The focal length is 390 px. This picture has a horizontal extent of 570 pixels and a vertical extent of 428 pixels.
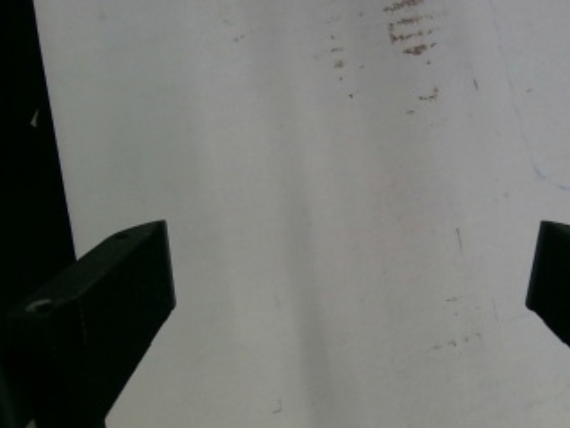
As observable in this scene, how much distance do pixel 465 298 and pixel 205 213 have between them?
0.577ft

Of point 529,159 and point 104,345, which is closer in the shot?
point 104,345

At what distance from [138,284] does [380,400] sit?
0.207 m

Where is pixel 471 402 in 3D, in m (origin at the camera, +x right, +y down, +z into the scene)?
(0.119, 0.120, 0.238)

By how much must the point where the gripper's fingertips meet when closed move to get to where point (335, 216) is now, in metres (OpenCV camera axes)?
(0.015, -0.005, 0.136)

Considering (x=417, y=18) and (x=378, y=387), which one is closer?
(x=378, y=387)

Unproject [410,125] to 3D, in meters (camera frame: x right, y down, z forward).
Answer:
(0.084, -0.059, 0.252)

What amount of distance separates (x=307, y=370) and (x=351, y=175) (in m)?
0.125

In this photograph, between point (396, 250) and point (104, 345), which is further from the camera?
point (396, 250)

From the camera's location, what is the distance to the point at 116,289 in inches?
2.93

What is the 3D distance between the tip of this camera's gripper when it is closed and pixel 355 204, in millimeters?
140

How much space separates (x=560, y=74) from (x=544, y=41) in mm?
25

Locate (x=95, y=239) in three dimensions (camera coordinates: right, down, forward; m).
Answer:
(-0.115, 0.016, 0.245)

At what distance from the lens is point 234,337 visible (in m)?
0.241

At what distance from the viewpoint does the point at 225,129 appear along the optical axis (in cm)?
25.1

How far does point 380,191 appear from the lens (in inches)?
9.79

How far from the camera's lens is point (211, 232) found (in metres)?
0.246

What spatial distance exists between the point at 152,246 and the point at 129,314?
0.052ft

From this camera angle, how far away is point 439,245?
246mm

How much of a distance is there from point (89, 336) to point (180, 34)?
0.236m

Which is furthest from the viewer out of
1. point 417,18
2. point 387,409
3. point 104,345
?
point 417,18

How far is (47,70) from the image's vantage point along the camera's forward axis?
253mm

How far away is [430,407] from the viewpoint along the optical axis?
237 millimetres

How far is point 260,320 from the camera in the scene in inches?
9.52

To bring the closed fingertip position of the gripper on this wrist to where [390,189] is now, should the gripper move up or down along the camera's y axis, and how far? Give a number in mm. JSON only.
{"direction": "up", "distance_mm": 22}

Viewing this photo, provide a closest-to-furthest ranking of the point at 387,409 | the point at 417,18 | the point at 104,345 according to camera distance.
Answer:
the point at 104,345 → the point at 387,409 → the point at 417,18

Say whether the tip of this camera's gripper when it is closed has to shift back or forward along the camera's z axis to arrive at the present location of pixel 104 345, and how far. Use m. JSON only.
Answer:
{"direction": "back", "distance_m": 0.041}
